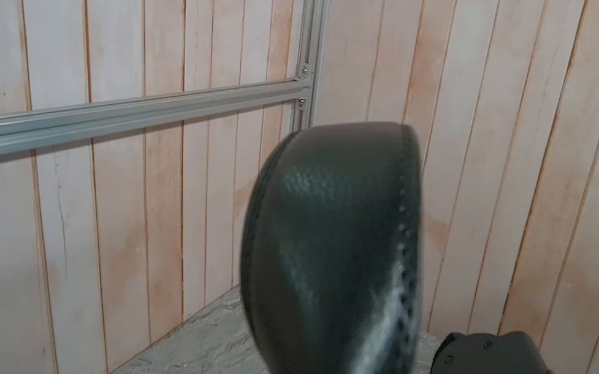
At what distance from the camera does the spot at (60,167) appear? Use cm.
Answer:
approx. 49.2 cm
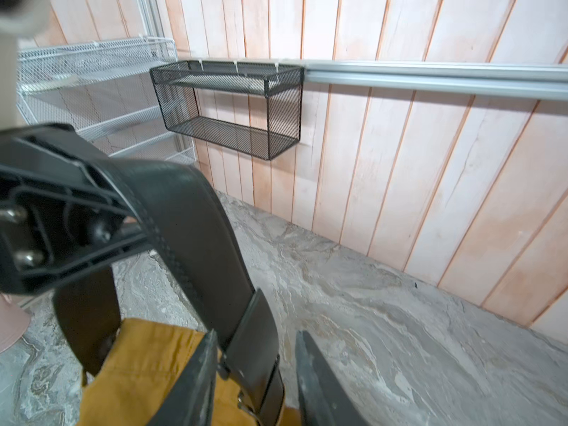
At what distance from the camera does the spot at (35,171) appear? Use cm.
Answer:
approx. 8.5 cm
